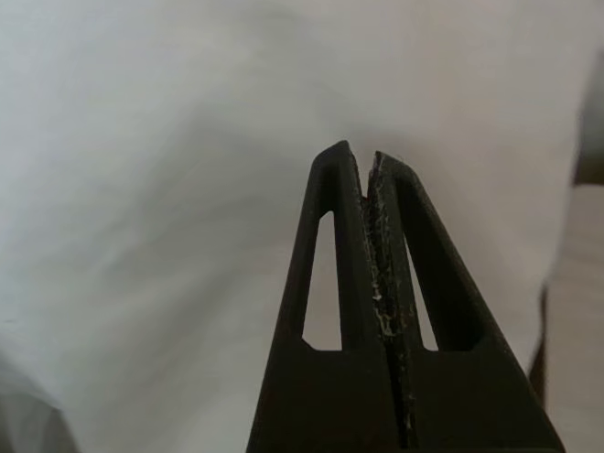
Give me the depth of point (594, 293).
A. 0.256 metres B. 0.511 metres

A

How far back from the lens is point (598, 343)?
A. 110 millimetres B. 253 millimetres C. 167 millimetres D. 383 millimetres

B

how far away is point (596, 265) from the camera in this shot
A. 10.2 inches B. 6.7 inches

A

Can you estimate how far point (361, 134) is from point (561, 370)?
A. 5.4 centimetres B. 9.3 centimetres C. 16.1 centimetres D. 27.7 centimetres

C

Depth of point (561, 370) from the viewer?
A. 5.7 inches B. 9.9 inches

B

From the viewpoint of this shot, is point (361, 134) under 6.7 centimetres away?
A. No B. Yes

A

